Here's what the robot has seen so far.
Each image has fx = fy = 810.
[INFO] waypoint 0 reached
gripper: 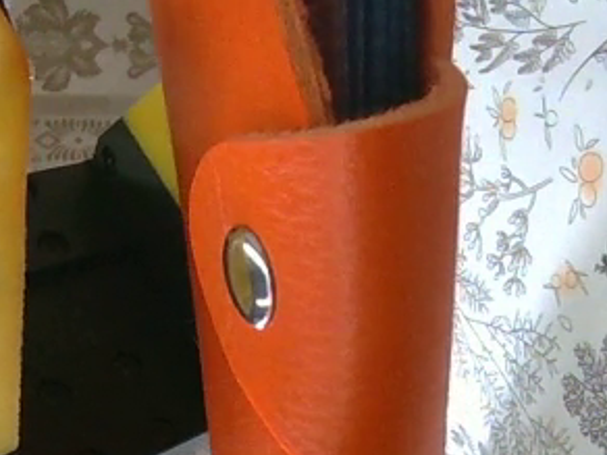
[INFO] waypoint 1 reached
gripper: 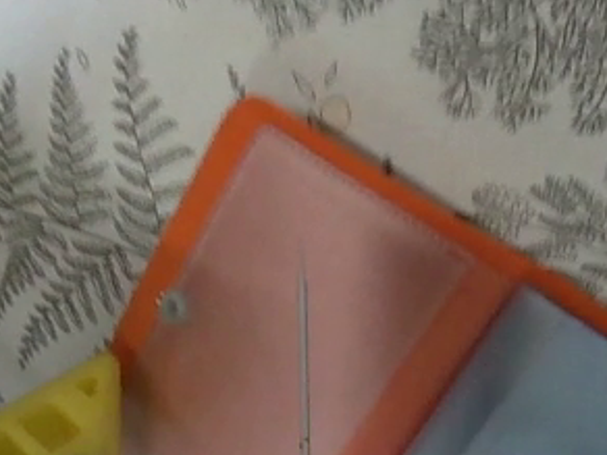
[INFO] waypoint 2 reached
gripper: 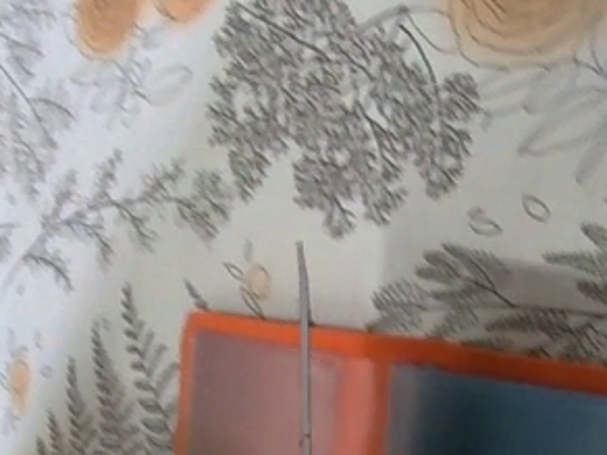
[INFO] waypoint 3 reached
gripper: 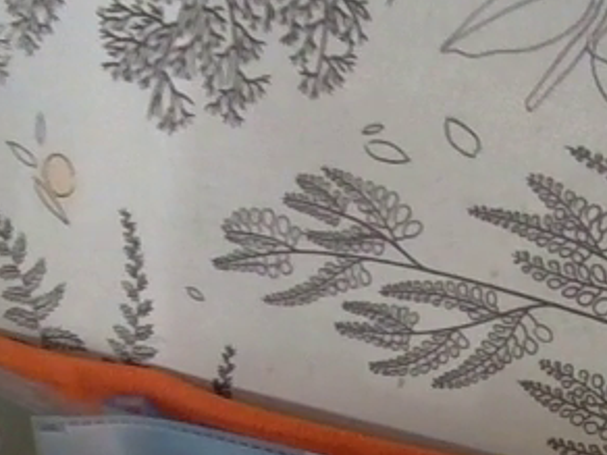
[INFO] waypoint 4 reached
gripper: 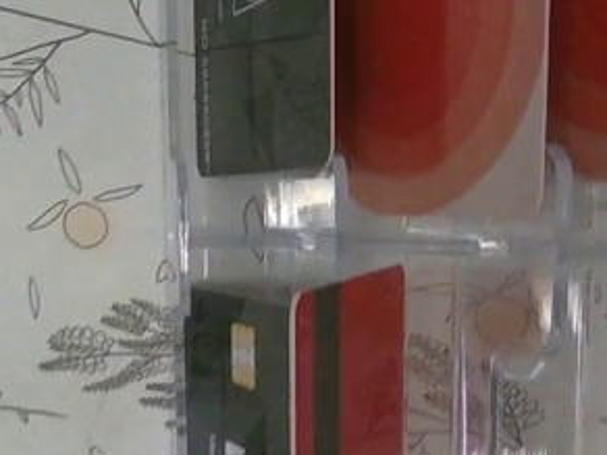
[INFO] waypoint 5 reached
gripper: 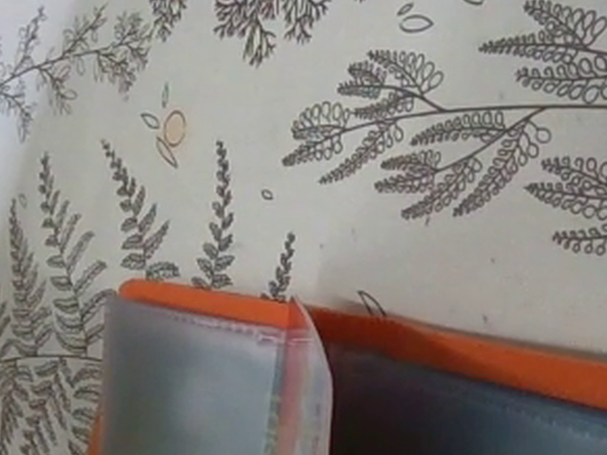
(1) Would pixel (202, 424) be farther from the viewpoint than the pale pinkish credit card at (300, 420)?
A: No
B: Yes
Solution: B
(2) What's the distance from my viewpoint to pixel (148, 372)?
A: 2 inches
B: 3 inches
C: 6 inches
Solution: C
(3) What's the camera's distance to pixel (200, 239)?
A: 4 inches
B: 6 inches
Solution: B
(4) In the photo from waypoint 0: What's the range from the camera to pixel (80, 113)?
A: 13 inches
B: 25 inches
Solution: B
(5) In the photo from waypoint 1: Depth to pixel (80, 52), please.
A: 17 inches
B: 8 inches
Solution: B
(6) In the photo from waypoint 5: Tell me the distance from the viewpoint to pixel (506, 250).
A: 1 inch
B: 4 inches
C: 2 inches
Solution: B
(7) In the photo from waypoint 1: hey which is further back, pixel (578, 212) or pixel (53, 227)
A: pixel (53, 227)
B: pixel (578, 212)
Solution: A
